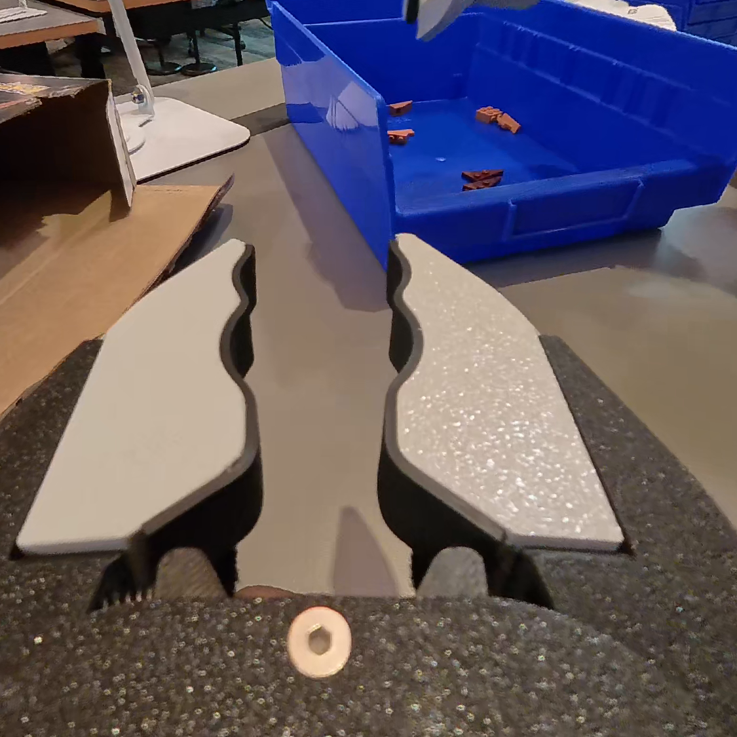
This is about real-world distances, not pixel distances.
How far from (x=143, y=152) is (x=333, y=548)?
0.351 metres

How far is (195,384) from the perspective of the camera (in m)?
0.083

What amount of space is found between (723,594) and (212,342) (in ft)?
0.248

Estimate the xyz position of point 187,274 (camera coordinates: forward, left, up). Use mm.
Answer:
(106, 38, 20)

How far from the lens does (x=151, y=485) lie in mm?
70

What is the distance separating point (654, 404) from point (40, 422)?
232 millimetres

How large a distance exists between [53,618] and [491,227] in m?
0.254

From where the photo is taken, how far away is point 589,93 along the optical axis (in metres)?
0.371

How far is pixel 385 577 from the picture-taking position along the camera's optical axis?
7.16 inches

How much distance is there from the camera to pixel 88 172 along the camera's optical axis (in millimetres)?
336

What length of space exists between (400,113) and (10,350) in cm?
38.0

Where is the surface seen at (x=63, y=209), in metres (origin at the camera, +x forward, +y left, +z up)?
(0.320, 0.202, 0.106)

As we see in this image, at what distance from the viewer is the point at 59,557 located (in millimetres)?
63

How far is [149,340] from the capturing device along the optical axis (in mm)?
90

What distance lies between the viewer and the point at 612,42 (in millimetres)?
344

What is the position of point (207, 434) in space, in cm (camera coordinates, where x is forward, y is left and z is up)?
(7.6, 2.3, -0.9)

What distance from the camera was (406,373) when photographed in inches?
3.45
